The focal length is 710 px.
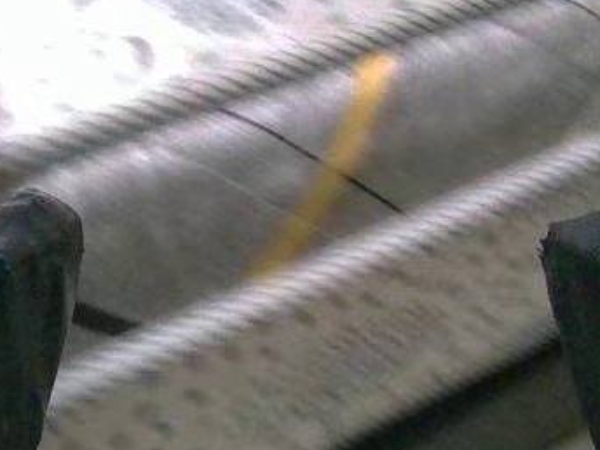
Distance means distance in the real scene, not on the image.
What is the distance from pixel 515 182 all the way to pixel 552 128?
0.088ft

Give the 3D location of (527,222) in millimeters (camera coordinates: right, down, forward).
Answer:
(96, -1, 310)

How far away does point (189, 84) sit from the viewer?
237mm

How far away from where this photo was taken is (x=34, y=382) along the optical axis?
0.273 ft

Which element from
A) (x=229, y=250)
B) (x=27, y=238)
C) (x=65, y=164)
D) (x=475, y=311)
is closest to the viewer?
(x=27, y=238)

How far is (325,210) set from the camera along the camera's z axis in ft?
0.824

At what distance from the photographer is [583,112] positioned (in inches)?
11.77

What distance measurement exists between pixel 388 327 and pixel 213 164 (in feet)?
0.387

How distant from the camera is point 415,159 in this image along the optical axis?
0.868ft

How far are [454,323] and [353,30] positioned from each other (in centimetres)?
14.9

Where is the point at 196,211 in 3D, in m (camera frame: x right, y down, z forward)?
(-0.034, -0.004, 0.229)

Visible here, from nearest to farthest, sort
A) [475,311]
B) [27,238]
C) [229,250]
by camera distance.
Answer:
[27,238]
[229,250]
[475,311]

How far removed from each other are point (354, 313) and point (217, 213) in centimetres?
7.9

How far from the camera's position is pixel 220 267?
239 mm

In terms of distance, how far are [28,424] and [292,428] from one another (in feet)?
0.816

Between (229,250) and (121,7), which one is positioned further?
(121,7)

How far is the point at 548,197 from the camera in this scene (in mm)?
308

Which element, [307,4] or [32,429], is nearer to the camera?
[32,429]

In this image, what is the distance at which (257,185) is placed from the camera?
0.775 feet

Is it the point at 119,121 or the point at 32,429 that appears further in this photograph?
the point at 119,121

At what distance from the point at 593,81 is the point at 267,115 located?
0.146 meters

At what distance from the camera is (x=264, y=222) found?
9.49 inches

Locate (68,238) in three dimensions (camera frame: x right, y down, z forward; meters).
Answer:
(-0.031, 0.002, 0.093)
